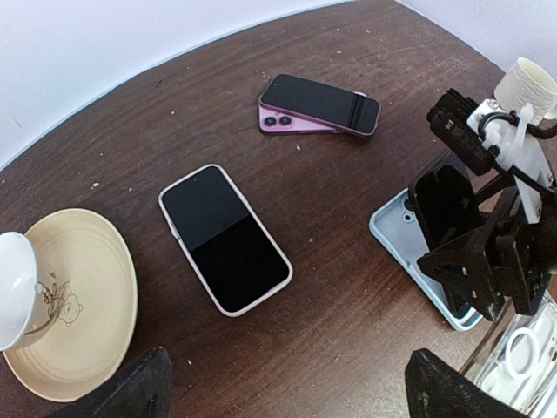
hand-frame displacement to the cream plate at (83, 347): left by 7.9 inches; down by 4.7 inches; forward by 3.3 inches
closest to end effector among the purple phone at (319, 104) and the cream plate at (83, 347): cream plate
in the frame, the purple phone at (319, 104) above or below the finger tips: above
